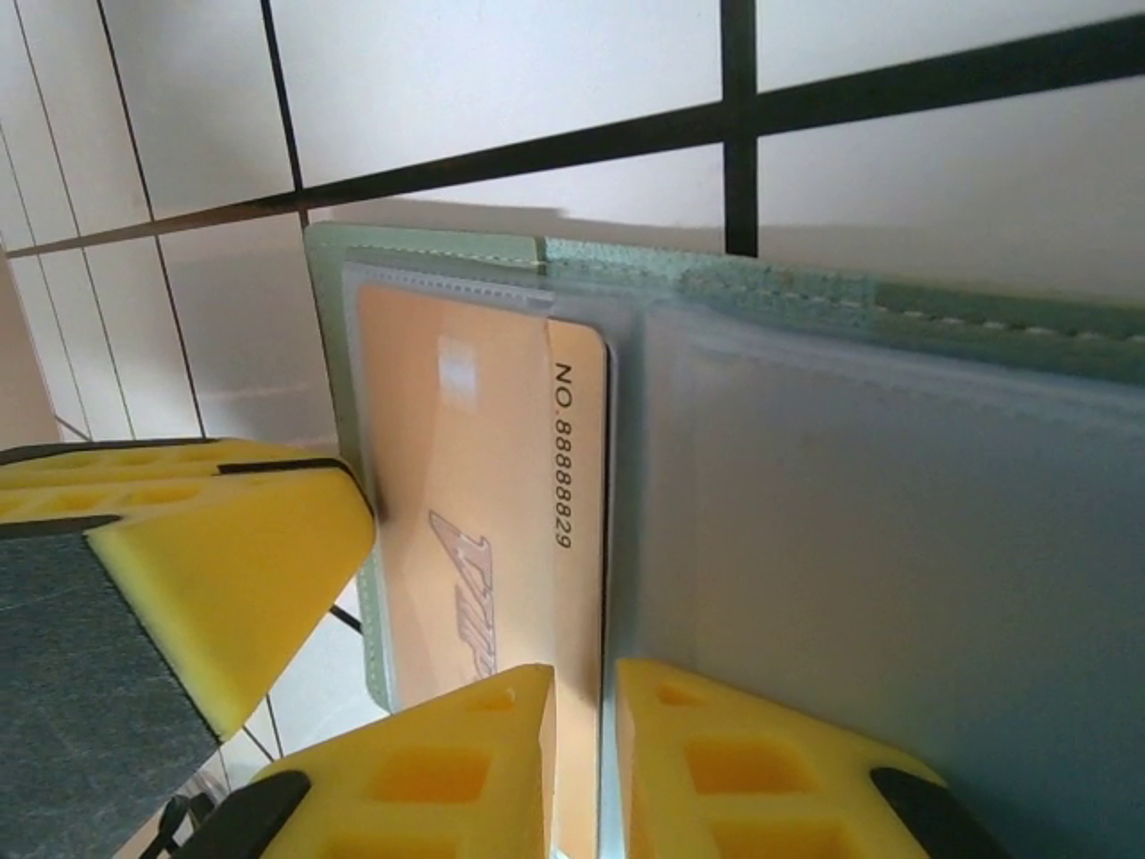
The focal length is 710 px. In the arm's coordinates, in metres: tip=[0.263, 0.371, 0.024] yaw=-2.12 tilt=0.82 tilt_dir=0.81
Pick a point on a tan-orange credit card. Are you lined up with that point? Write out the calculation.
Tan-orange credit card: pixel (487, 401)
Where the gripper would land if it went straight down: (600, 689)
Error right in the picture ≈ -0.021 m
Error up in the picture ≈ 0.036 m
Picture right, in the arm's axes = (cos(yaw), sin(yaw)) = (cos(-2.12), sin(-2.12)) = (-0.522, -0.853)
Picture up, in the arm's axes = (-sin(yaw), cos(yaw)) = (0.853, -0.522)
Move = error right · picture right + error up · picture up = -0.021 · (-0.522, -0.853) + 0.036 · (0.853, -0.522) = (0.042, -0.001) m
Target = tip + move = (0.263, 0.371) + (0.042, -0.001) = (0.305, 0.370) m
Length of the move = √(0.042² + (-0.001)²) = 0.042 m
Lined up (within 0.02 m)? 0.042 ≥ 0.02, so no
